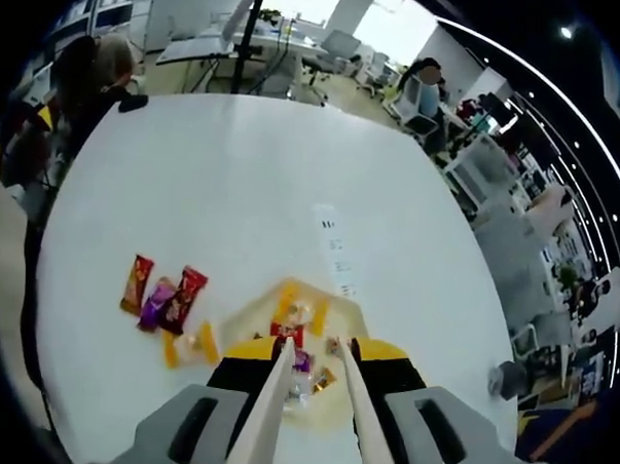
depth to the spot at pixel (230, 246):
31.3 cm.
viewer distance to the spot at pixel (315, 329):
27.8 cm.
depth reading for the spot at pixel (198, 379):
20.1 cm.
